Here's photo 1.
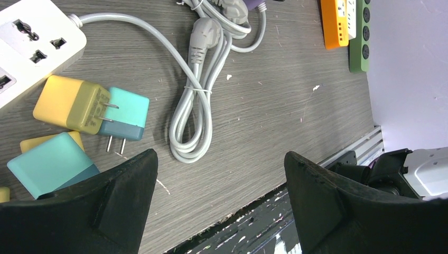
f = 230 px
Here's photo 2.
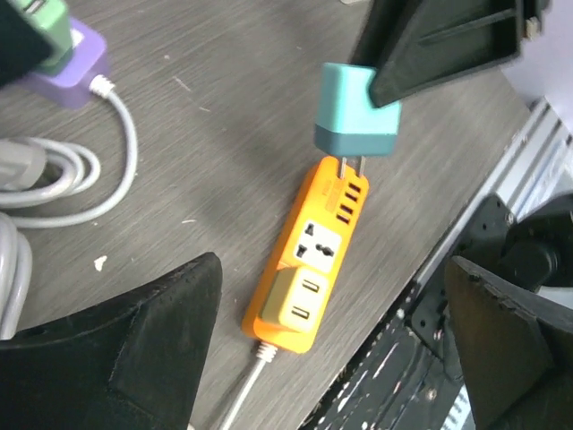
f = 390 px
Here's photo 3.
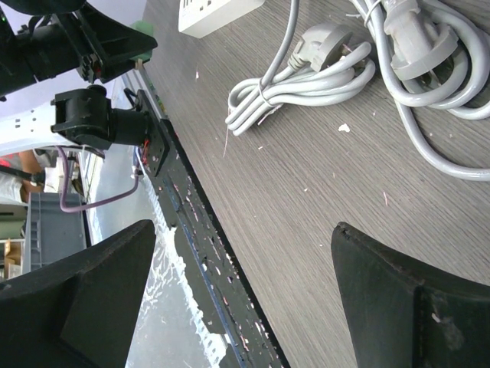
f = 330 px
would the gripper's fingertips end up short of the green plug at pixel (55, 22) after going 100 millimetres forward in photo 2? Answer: Yes.
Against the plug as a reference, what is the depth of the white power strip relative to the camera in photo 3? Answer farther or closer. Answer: Farther.
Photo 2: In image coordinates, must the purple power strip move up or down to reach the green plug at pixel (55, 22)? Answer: Up.
